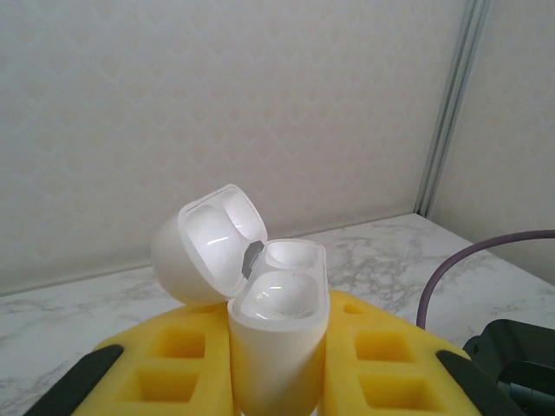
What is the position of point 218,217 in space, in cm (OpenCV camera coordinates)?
(-1.4, 0.3, 8.2)

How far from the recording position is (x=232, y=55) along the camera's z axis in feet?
1.80

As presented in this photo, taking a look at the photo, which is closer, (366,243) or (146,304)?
(146,304)

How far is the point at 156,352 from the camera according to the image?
0.07 metres

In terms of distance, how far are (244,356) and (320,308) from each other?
0.058 feet

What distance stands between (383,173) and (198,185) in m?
0.47

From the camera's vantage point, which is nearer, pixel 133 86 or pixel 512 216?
pixel 133 86

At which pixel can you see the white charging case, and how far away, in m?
[279, 342], 0.062 m

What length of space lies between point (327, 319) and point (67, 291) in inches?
22.98

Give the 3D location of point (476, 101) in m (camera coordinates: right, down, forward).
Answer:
(0.478, -0.251, 0.797)

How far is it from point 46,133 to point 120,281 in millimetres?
254

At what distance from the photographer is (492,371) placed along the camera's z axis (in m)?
0.20

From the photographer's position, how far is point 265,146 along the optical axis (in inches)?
25.67

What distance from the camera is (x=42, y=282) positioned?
0.56 m

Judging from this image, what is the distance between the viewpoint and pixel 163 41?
49.5 cm

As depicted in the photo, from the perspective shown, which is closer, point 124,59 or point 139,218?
point 124,59

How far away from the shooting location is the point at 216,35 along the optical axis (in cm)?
52.5

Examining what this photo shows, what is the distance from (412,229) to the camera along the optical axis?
2.716 feet
